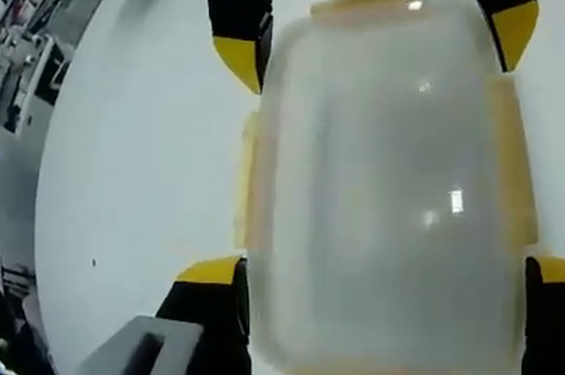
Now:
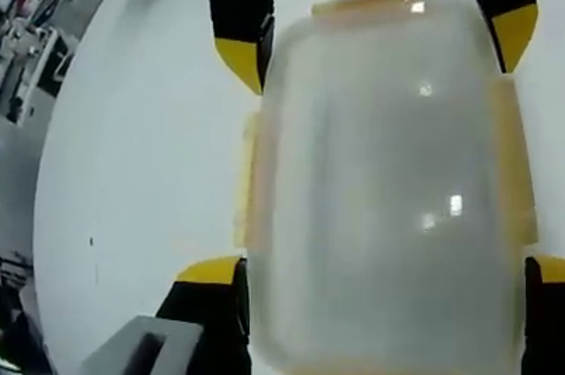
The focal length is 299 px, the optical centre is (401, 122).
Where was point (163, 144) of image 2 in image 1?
[161, 159]
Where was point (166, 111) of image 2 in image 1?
[163, 123]
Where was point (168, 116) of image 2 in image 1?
[166, 129]
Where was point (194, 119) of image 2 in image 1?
[192, 133]
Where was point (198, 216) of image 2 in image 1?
[200, 234]
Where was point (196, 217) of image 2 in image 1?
[199, 236]
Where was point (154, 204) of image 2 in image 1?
[155, 221]
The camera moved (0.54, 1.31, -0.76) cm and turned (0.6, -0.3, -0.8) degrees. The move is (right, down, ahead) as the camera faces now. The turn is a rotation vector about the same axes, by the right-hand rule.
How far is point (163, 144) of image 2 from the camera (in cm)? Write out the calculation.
Match in image 1: (161, 159)
Lens distortion: too large to triangulate
Estimated depth ~ 23.5 cm
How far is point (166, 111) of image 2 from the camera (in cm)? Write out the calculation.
Match in image 1: (163, 123)
Lens distortion: too large to triangulate
Estimated depth ~ 25.2 cm
